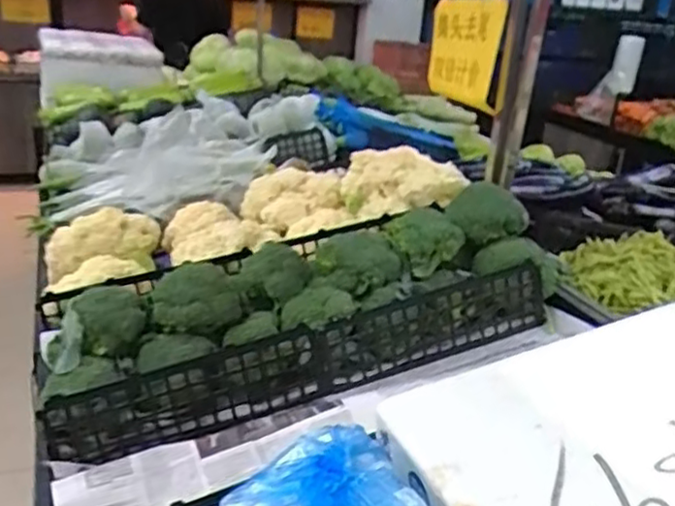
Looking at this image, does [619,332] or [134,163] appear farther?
[134,163]

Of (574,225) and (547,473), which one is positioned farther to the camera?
(574,225)

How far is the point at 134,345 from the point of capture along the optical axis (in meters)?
0.97

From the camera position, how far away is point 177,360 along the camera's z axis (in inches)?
37.73

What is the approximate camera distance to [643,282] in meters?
1.16

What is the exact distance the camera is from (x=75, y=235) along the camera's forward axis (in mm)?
1289

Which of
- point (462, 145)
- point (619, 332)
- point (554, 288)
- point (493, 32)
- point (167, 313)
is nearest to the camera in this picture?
point (619, 332)

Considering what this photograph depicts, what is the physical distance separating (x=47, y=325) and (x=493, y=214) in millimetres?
769

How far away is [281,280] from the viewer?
3.379 feet

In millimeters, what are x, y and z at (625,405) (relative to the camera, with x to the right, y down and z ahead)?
(270, 144, 650)

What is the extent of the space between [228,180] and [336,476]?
1153 mm

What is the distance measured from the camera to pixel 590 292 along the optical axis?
3.825 feet

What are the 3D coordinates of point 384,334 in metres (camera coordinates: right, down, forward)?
(0.069, 0.119, 1.008)

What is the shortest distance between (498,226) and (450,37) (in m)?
0.49

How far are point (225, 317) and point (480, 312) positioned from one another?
0.39 metres

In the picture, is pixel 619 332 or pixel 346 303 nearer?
pixel 619 332

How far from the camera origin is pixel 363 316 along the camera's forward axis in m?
1.00

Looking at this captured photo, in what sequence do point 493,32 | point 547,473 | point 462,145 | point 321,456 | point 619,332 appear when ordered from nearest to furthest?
point 321,456 → point 547,473 → point 619,332 → point 493,32 → point 462,145

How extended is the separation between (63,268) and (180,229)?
0.24 meters

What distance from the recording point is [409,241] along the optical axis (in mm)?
1084

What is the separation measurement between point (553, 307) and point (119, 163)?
1227 mm

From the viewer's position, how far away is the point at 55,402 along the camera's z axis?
871 millimetres

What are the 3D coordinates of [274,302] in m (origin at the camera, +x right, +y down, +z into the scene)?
(-0.094, 0.075, 1.037)
